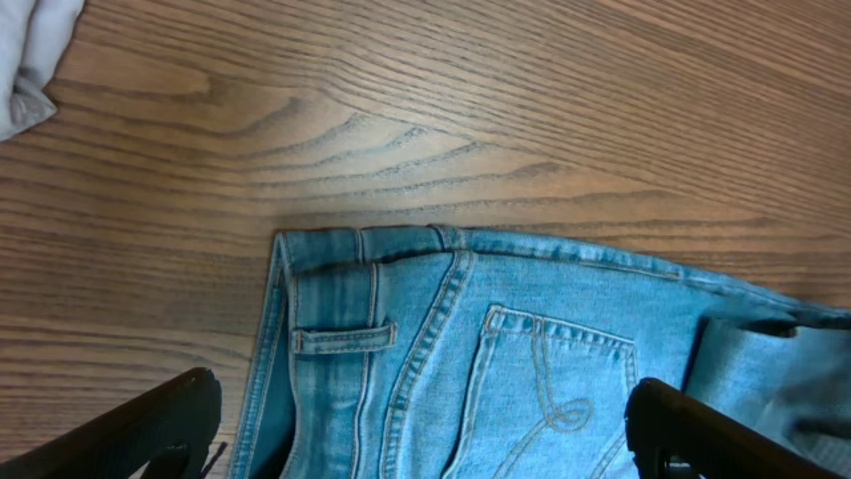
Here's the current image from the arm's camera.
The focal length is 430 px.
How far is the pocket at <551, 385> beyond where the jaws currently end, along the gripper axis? ~0.124 meters
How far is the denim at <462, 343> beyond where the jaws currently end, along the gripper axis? ~0.109 meters
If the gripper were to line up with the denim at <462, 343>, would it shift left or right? right
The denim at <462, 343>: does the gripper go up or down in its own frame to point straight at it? down
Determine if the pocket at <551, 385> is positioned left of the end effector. nope
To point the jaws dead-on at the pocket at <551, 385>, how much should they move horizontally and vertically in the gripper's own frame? right 0.075 meters, down 0.120 meters
